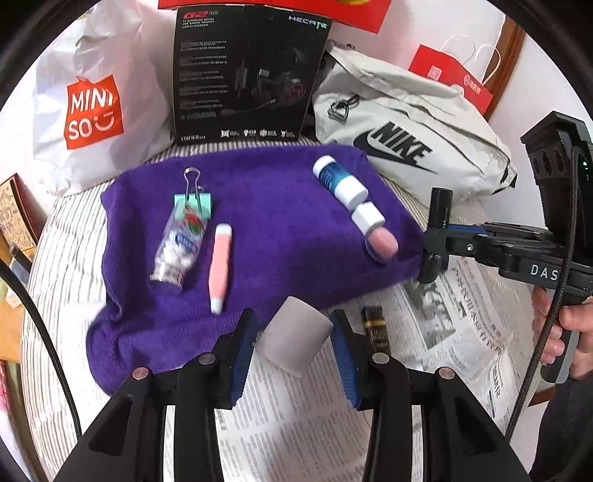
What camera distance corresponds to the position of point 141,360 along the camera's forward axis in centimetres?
12.8

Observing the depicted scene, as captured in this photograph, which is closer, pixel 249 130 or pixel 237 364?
pixel 237 364

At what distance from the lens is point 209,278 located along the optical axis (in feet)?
0.609

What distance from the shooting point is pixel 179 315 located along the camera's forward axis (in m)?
0.172

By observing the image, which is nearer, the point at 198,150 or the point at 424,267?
the point at 424,267

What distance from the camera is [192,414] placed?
49mm

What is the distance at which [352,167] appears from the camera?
1.019 ft

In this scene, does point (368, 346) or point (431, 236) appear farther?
point (431, 236)

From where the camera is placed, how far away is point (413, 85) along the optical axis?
0.800 feet

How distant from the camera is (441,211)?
0.143 metres

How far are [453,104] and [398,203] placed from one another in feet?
0.758

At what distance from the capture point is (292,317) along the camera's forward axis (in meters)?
0.101

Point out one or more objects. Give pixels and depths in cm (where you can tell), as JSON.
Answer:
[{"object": "newspaper", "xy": [289, 419], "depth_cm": 14.7}, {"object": "black box", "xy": [247, 74], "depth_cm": 23.6}, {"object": "grey bag", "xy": [400, 144], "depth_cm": 29.2}, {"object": "purple towel", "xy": [278, 230], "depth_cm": 24.2}, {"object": "white bag", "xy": [92, 107]}]

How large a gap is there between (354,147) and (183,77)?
0.272m

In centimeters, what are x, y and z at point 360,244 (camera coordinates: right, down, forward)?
(7.7, -1.4, 25.4)

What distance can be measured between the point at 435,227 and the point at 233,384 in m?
0.166

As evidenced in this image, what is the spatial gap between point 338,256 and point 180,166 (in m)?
0.213

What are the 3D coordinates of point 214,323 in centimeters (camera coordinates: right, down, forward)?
(-5.4, 4.6, 14.5)
